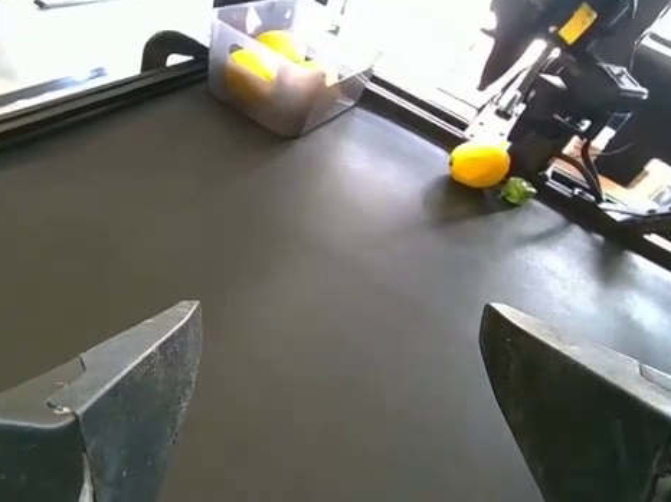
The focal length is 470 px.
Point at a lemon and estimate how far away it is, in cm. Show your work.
Location: (481, 158)
Opposite edges: (449, 164), (510, 164)
Size in the image = 510 - 449 = 61 px
Physical size ~ 6.5 cm
Depth = focal length * physical size / size in the image = 470 * 6.5 / 61 = 50.1 cm
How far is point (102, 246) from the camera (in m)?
0.319
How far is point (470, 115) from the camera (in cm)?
63.7
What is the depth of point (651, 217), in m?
0.528
